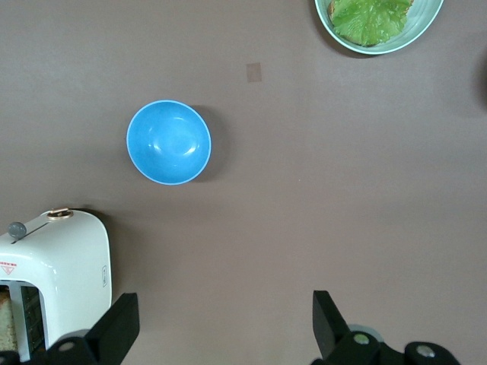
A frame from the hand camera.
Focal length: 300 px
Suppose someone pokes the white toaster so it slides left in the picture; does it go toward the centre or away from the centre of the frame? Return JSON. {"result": "away from the centre"}
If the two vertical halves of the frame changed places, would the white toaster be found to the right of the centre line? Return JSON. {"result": "yes"}
